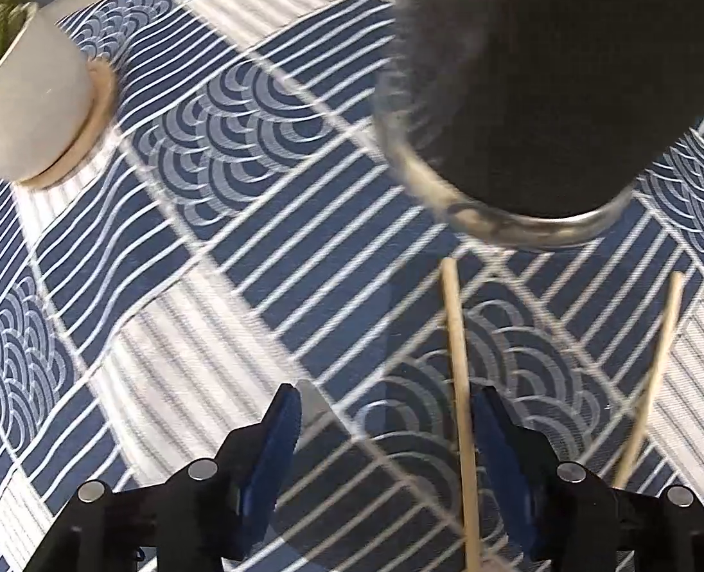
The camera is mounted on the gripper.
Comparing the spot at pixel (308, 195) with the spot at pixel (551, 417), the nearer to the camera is the spot at pixel (551, 417).
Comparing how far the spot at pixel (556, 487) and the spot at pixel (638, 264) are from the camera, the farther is the spot at pixel (638, 264).
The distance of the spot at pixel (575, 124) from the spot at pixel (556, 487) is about 83 millimetres.
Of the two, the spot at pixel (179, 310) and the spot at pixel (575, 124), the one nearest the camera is the spot at pixel (575, 124).
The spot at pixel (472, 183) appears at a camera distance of 120 millimetres.
